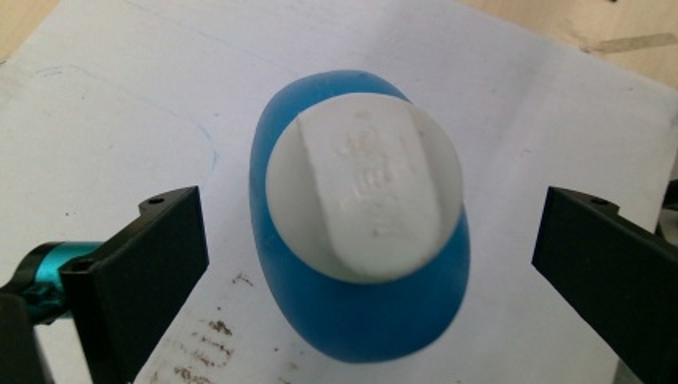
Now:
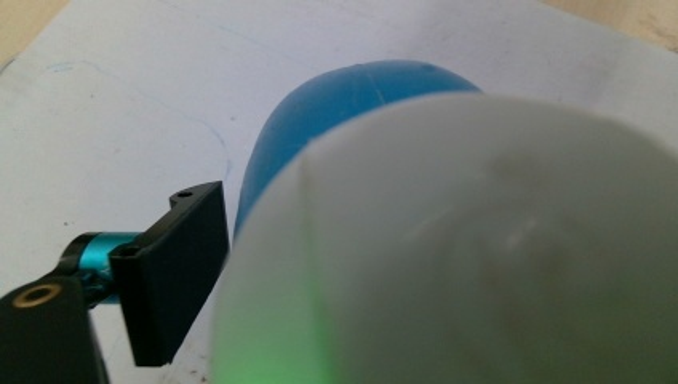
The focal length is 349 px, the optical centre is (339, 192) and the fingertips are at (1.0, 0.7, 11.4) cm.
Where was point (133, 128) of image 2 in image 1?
[124, 126]
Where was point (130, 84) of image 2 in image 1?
[118, 86]
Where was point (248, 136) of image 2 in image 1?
[232, 130]
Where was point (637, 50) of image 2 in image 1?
[556, 50]
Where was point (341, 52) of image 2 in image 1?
[310, 54]
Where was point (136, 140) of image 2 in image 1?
[128, 136]
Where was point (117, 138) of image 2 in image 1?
[110, 135]
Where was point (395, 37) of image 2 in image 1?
[357, 41]
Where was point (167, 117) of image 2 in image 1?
[155, 115]
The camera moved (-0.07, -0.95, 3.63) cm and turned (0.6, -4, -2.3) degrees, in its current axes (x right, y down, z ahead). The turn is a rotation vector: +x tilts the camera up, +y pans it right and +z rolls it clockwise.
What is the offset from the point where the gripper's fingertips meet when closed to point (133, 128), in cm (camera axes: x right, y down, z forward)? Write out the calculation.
Same point in image 1: (124, 126)
Lens distortion: small
Without the rotation = (124, 126) rotated by (-0.6, 4, 2.3) degrees = (159, 125)
Parallax in x = 159 - 133 = 26 px
Pixels from centre = 159 - 339 = -180 px
Depth = (focal length × move right - pixels from centre × move ahead) / parallax = (349 × (-0.07) - (-180) × 3.63) / 26 = (-24.43 - (-653.4)) / 26 = 628.97 / 26 = 24.2 cm
Right of the camera = (x - centre x) × depth / focal length = (133 - 339) × 24.2 / 349 = -14.3 cm
Down from the camera = (y - centre y) × depth / focal length = (128 - 192) × 24.2 / 349 = -4.4 cm
From the fingertips = (right, down, depth) - fingertips = (-14.3, -4.4, 24.2) - (1.0, 0.7, 11.4) = (-15.3, -5.1, 12.8) cm
Between the fingers? no
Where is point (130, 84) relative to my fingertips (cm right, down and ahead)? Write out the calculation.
Same point in image 1: (118, 86)
Lens distortion: small
Without the rotation = (118, 86) rotated by (-0.6, 4, 2.3) degrees = (155, 86)
Parallax in x = 155 - 130 = 25 px
Pixels from centre = 155 - 339 = -184 px
Depth = (focal length × move right - pixels from centre × move ahead) / parallax = (349 × (-0.07) - (-184) × 3.63) / 25 = (-24.43 - (-667.92)) / 25 = 643.49 / 25 = 25.7 cm
Right of the camera ≈ -15.5 cm
Down from the camera ≈ -8.1 cm
From the fingertips = (right, down, depth) - fingertips = (-15.5, -8.1, 25.7) - (1.0, 0.7, 11.4) = (-16.5, -8.8, 14.3) cm
Between the fingers? no
